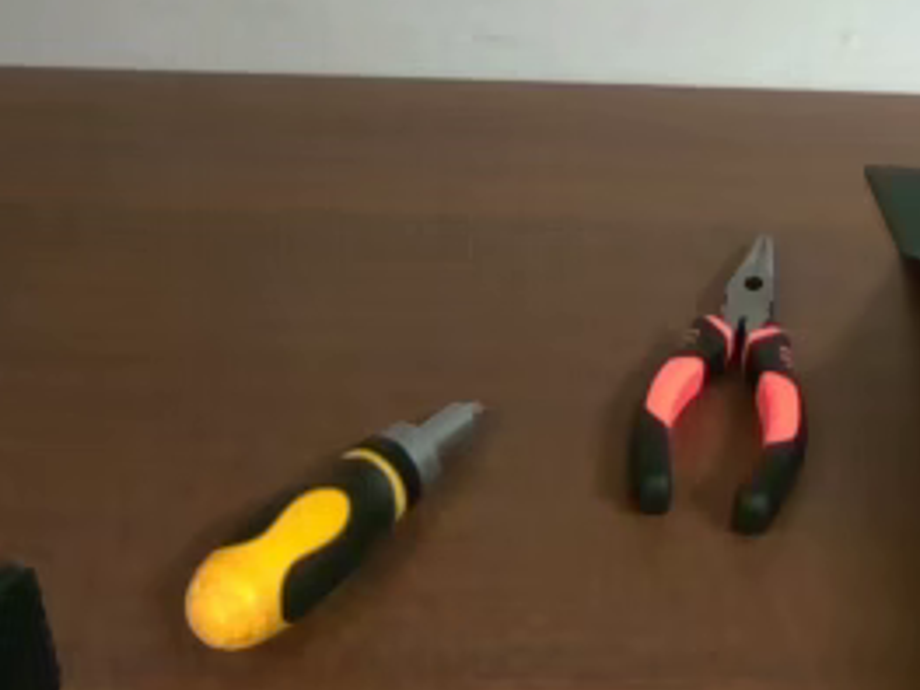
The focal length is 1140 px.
For a two-finger grasp, how wide is the screwdriver? Answer in cm. No need to be exact. Don't use digits. -> two centimetres
